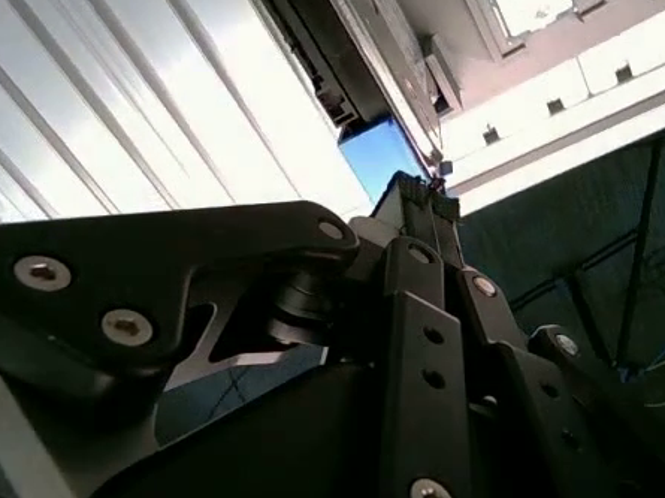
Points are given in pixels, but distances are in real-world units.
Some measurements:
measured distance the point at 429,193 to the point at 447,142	0.198 metres
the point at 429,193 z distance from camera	0.159 metres
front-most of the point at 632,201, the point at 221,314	The point at 221,314
